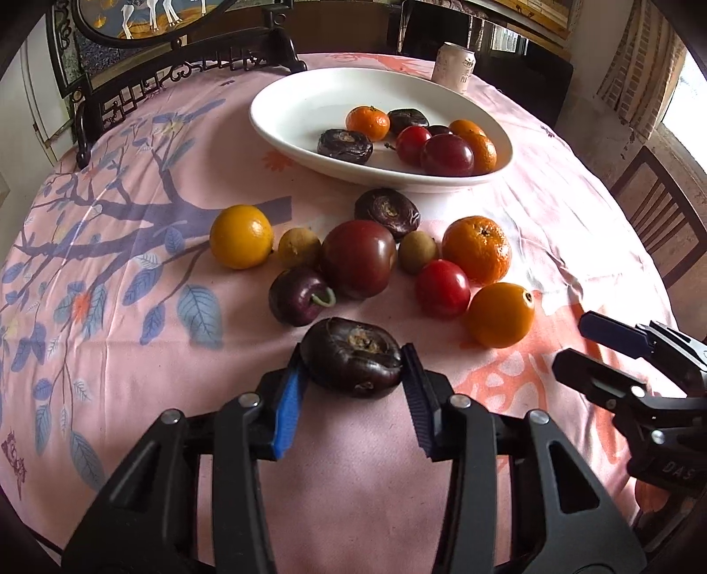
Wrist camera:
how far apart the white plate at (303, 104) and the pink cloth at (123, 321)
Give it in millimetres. 267 mm
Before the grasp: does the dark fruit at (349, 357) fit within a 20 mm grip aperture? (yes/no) no
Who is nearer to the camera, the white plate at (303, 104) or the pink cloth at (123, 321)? the pink cloth
